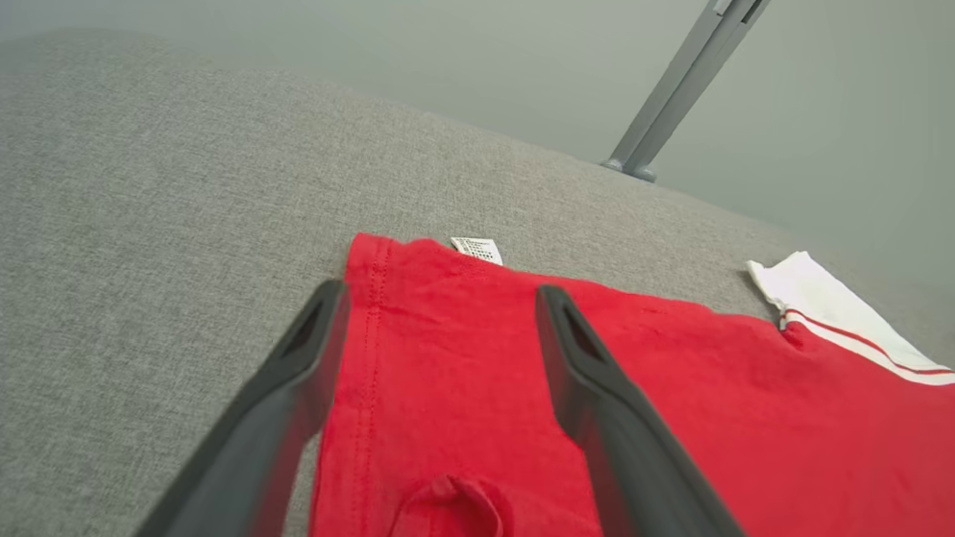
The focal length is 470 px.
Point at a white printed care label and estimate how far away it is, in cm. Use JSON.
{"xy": [479, 248], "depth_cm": 24.4}
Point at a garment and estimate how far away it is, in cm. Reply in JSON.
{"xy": [869, 472], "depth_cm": 22.2}
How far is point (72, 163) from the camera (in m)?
0.209
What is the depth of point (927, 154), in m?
0.647
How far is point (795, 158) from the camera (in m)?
0.667
